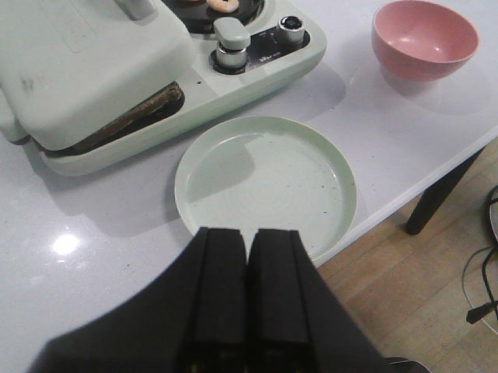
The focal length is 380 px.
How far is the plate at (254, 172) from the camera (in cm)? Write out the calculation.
True size ≈ 18.3 cm
Opposite edges: (179, 166), (355, 200)
Size in pixels = √((355 − 179)² + (200 − 166)²) = 179 px
Depth = focal length × true size ÷ size in pixels = 380 × 18.3 ÷ 179 = 38.8 cm
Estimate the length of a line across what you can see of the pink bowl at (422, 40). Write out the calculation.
True size ≈ 13.2 cm
Opposite edges: (372, 40), (478, 40)
Size in pixels = 478 − 372 = 106 px
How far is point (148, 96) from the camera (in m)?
0.345
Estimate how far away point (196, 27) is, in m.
0.454
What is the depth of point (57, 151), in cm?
34.7
